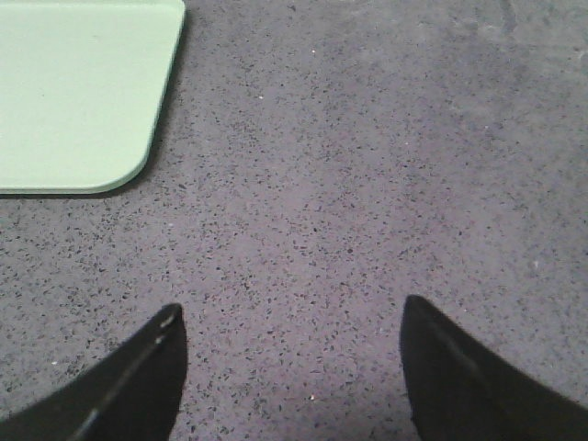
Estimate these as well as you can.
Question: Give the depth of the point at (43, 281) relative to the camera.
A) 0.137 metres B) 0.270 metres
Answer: B

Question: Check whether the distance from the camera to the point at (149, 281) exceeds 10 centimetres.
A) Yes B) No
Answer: A

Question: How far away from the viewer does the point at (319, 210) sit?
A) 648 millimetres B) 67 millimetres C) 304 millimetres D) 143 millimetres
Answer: C

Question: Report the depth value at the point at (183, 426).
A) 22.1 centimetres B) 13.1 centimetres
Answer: A

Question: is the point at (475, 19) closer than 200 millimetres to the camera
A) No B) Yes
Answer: A

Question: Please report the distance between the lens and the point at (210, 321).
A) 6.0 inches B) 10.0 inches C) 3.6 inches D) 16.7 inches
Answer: B

